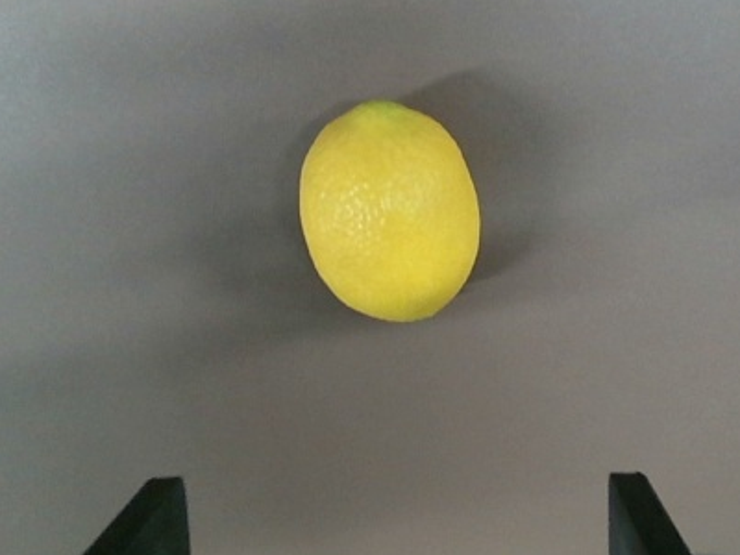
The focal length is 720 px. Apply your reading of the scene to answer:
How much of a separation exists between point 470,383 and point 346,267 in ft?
0.355

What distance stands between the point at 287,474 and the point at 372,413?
0.187 feet

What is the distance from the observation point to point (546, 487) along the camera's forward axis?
1.144ft

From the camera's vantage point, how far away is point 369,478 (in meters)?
0.360

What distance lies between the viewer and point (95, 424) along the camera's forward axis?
368mm

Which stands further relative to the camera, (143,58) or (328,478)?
(328,478)

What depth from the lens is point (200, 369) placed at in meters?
0.346

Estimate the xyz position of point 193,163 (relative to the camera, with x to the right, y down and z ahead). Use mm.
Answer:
(-73, -48, 304)

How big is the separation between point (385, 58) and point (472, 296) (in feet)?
0.355

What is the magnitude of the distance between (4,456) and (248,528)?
0.126 m

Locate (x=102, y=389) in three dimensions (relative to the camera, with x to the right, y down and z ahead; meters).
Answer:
(-0.126, 0.052, 0.358)

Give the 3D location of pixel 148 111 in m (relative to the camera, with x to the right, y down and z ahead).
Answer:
(-0.090, -0.068, 0.298)

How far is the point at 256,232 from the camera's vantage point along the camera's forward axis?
313 millimetres

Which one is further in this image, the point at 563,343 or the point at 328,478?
the point at 328,478

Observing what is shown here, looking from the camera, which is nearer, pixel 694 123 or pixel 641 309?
pixel 694 123

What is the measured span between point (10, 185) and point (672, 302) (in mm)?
289

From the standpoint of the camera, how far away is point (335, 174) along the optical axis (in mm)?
243

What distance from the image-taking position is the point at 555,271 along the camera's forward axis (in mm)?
302

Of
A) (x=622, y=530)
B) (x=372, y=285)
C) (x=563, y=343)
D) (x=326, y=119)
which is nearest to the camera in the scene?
(x=622, y=530)

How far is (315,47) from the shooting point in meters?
0.277

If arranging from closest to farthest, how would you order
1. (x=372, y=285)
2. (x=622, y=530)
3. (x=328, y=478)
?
1. (x=622, y=530)
2. (x=372, y=285)
3. (x=328, y=478)

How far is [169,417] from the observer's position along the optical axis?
1.181 ft

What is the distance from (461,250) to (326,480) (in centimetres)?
16.4
